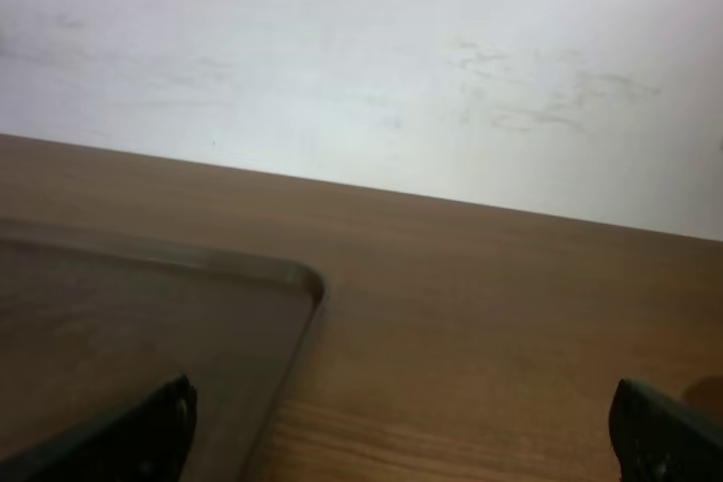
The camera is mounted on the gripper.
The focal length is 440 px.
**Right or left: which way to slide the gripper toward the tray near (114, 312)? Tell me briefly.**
Left, that's it.

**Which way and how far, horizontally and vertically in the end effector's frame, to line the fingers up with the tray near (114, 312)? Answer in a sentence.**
You'd move 23.5 centimetres to the left and 12.9 centimetres down.

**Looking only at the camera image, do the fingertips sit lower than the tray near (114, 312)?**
Yes.

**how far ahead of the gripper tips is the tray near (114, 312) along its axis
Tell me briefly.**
22.1 centimetres more.

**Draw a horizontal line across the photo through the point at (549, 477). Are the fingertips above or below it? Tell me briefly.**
In the photo, the fingertips are above the point at (549, 477).

